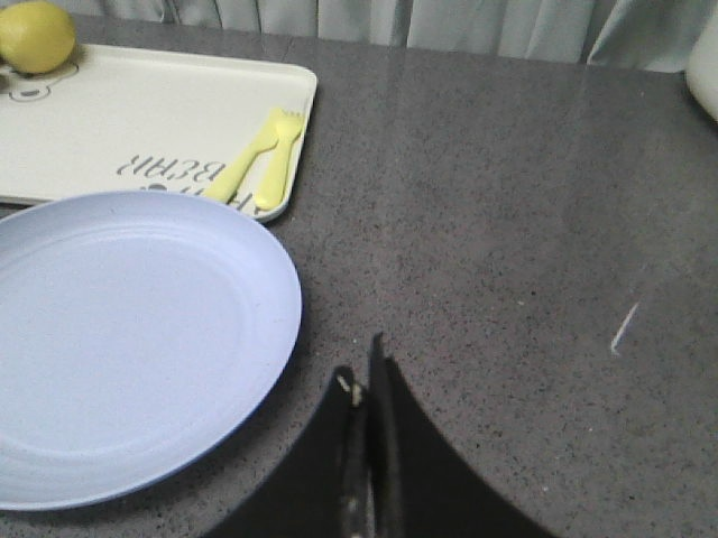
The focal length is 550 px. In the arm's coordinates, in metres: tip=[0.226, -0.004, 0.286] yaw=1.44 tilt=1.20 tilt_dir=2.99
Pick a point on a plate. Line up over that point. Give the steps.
Plate: pixel (150, 305)
Going straight down, the gripper lands: below the picture
Error right in the picture ≈ -0.131 m
Error up in the picture ≈ 0.181 m
Picture right, in the arm's axes = (cos(yaw), sin(yaw)) = (cos(1.44), sin(1.44)) = (0.130, 0.991)
Picture up, in the arm's axes = (-sin(yaw), cos(yaw)) = (-0.991, 0.130)
Move = error right × picture right + error up × picture up = -0.131 × (0.130, 0.991) + 0.181 × (-0.991, 0.130) = (-0.196, -0.106) m
Target = tip + move = (0.226, -0.004) + (-0.196, -0.106) = (0.030, -0.110) m
Length of the move = √((-0.196)² + (-0.106)²) = 0.223 m
Lined up before moving (within 0.02 m)? 0.223 ≥ 0.02, so no
